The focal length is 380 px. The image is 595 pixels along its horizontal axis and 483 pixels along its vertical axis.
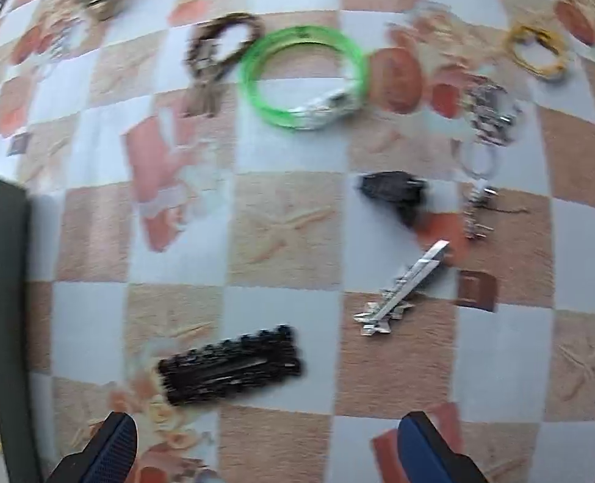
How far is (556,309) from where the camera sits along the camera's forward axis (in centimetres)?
18.4

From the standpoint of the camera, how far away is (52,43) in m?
0.274

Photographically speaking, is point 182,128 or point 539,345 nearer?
point 539,345

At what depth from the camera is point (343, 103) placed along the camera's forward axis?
0.217 m

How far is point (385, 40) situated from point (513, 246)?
15.7cm

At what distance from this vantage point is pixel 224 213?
217 mm

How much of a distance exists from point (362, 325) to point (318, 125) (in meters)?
0.120

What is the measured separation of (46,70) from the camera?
0.875ft

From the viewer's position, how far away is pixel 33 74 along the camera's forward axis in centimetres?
26.8

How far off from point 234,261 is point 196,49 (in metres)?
0.161

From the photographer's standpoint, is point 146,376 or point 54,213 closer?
point 146,376

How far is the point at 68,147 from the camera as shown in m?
0.244

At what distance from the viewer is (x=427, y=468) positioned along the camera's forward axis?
0.259 feet

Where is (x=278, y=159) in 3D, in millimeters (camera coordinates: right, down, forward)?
(-11, -49, 220)

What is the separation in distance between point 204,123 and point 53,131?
5.38 inches

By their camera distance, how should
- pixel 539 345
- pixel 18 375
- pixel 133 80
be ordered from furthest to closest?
pixel 133 80, pixel 18 375, pixel 539 345

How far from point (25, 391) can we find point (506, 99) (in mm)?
395

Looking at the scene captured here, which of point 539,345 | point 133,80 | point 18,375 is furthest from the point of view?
point 133,80

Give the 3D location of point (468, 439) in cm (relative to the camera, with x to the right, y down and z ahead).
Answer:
(10.1, 10.6, 17.5)

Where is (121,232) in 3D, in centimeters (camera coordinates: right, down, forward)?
(-11.2, -0.9, 22.3)

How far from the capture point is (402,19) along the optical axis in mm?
232

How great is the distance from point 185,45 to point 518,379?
31.4cm
